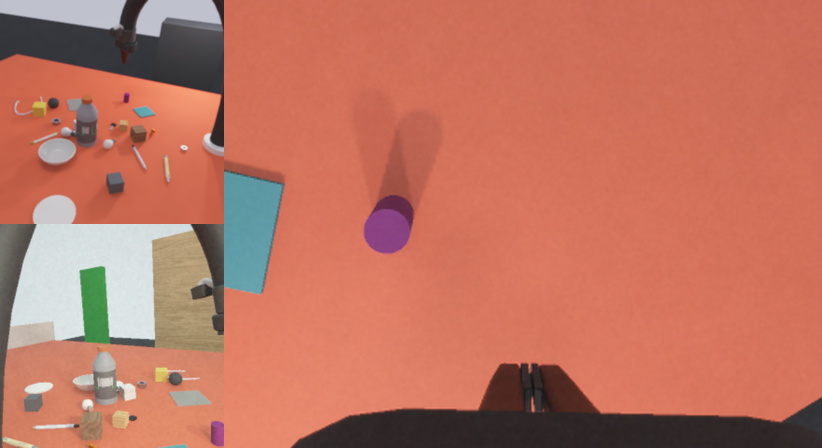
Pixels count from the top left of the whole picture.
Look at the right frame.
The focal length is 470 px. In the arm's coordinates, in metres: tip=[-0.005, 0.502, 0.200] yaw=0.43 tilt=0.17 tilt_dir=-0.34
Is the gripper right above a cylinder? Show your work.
Cylinder: at (388, 225)
Spot straight below the gripper: (482, 234)
Error right in the picture ≈ -0.049 m
Error up in the picture ≈ 0.016 m
Picture right, in the arm's axes = (cos(yaw), sin(yaw)) = (cos(0.43), sin(0.43)) = (0.909, 0.417)
Picture up, in the arm's axes = (-sin(yaw), cos(yaw)) = (-0.417, 0.909)
Move = error right × picture right + error up × picture up = -0.049 × (0.909, 0.417) + 0.016 × (-0.417, 0.909) = (-0.051, -0.006) m
Goal = tip + move = (-0.005, 0.502) + (-0.051, -0.006) = (-0.056, 0.496) m
Length of the move = √((-0.051)² + (-0.006)²) = 0.051 m
Lined up (within 0.02 m)? 0.051 ≥ 0.02, so no
